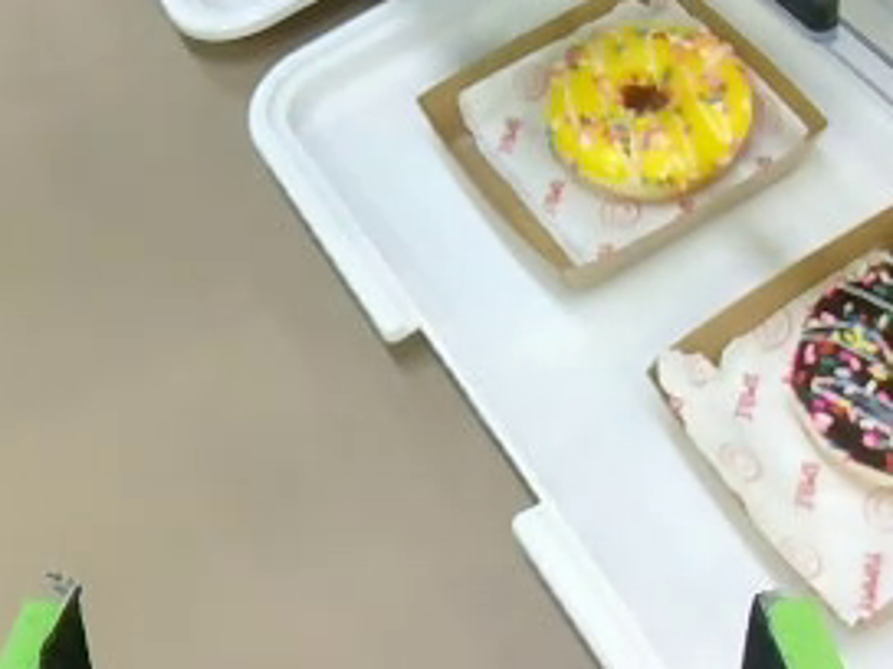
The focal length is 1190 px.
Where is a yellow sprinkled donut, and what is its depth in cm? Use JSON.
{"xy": [651, 113], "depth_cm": 52.2}
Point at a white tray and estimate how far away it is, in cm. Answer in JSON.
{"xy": [651, 565], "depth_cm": 43.8}
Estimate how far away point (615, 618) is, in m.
0.41
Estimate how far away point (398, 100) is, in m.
0.59
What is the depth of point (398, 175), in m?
0.57
